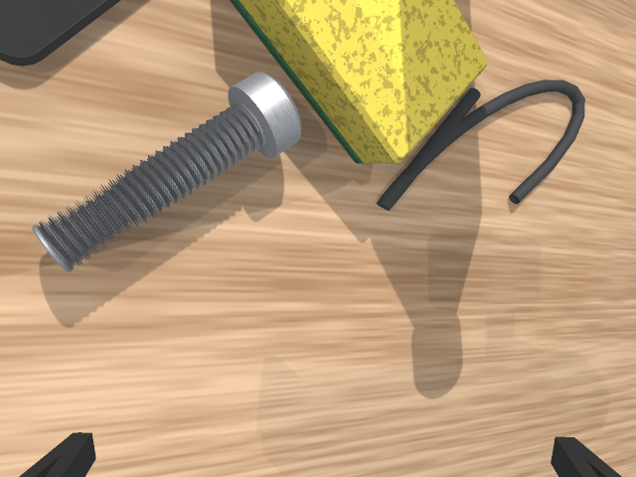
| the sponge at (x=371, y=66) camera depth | 19.0 cm |
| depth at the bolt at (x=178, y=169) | 17.2 cm |
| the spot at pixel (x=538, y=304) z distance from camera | 30.6 cm |
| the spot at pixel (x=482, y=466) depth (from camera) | 30.1 cm |
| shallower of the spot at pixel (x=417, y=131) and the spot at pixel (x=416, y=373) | The spot at pixel (x=417, y=131) |
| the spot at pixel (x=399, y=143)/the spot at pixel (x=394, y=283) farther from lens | The spot at pixel (x=394, y=283) |
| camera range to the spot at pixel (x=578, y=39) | 29.2 cm |
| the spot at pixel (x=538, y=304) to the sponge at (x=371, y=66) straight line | 19.7 cm |
